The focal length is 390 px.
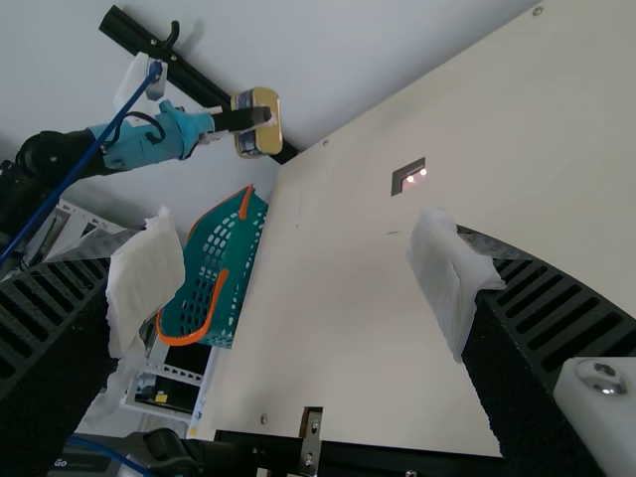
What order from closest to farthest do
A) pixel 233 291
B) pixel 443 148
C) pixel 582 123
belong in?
pixel 582 123 → pixel 443 148 → pixel 233 291

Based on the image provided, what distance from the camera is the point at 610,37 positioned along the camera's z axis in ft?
1.494

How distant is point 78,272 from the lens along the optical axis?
0.090 metres

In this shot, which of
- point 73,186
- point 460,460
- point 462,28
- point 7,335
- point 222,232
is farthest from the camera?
point 73,186

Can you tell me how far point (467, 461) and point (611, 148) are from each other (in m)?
0.344

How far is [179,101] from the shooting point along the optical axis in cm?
90.3

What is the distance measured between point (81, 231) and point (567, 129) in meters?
1.292

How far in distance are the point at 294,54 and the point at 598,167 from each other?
0.570 m

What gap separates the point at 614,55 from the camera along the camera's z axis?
44.2cm

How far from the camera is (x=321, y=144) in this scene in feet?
2.852

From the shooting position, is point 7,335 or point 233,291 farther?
point 233,291

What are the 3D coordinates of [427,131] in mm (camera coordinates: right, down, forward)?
(174, -171, 622)

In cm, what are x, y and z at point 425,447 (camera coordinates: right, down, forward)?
(10.9, 21.4, 39.6)

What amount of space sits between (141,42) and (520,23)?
2.208 feet

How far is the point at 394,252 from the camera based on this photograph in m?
0.553

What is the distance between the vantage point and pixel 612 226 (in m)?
0.362

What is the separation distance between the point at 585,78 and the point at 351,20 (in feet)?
1.301

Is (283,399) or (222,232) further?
(222,232)

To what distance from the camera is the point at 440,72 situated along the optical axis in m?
0.671

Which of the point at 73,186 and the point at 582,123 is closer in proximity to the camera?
the point at 582,123

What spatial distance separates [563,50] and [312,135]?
54.5 centimetres

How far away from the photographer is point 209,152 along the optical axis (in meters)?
1.044

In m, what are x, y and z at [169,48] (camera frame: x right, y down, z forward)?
(-0.297, -0.377, 0.767)
